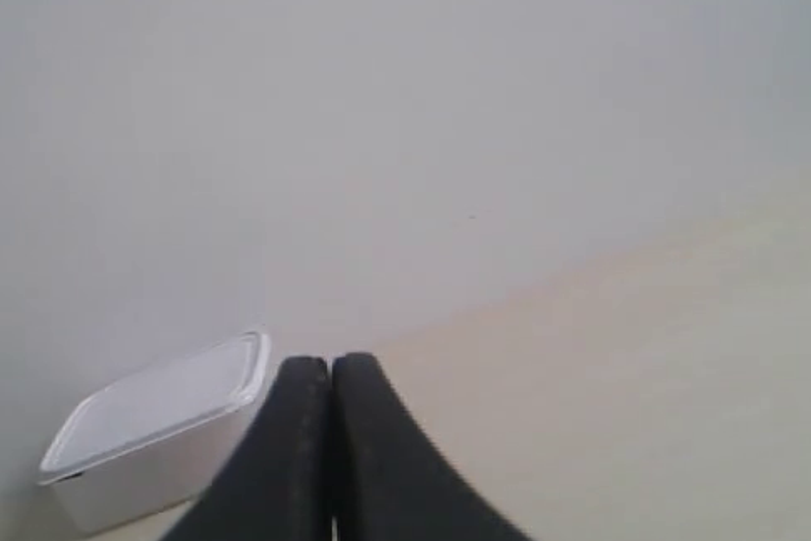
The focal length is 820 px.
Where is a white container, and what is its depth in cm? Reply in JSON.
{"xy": [149, 439], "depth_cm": 62.3}
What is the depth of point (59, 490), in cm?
63.6
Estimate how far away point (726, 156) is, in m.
0.709
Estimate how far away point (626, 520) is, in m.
0.437
